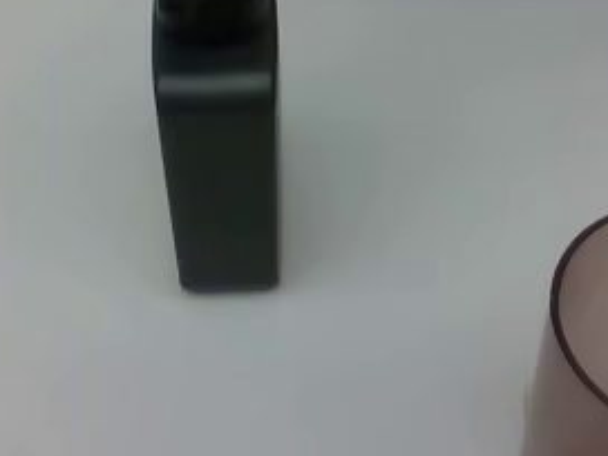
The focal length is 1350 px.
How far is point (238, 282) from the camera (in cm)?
42.8
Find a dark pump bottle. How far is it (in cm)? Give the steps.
Pixel: (213, 27)
Endpoints: (156, 90), (279, 85)
Apparent size = sqrt((279 - 156)^2 + (90 - 85)^2) = 123 px
True size ≈ 3.2 cm
Depth = focal length * true size / apparent size = 1350 * 3.2 / 123 = 35.1 cm
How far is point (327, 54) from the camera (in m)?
0.505
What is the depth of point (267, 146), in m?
0.369
